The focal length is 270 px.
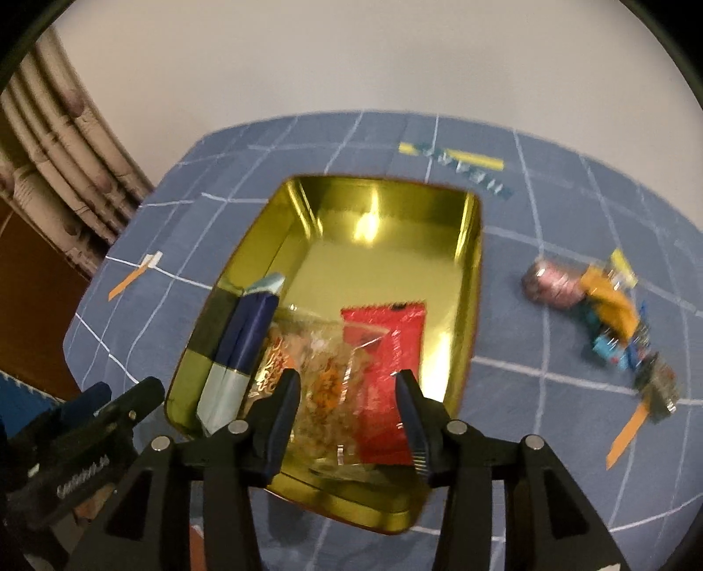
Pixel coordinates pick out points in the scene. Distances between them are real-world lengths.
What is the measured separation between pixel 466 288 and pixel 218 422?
7.70 inches

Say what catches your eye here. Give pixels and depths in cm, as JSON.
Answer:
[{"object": "red packet", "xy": [390, 351], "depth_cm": 17.3}]

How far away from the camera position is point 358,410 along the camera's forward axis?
156 millimetres

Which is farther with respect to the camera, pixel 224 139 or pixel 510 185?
pixel 224 139

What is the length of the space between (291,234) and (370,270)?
0.298 ft

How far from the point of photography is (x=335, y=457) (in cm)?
14.3

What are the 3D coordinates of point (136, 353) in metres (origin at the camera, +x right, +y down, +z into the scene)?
(-0.225, 0.054, 0.222)

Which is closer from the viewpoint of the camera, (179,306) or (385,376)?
(385,376)

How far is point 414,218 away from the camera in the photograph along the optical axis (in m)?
0.234

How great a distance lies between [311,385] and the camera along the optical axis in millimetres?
165

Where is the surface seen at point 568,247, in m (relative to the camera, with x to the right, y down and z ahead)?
(0.219, -0.056, 0.196)

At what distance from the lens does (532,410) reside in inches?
5.72

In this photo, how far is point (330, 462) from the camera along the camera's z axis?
0.143m

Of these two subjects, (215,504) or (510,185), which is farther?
(510,185)

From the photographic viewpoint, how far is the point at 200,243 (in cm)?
28.7

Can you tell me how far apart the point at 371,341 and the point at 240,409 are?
0.100m

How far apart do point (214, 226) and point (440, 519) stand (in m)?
0.367

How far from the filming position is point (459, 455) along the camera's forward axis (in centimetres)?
6.2
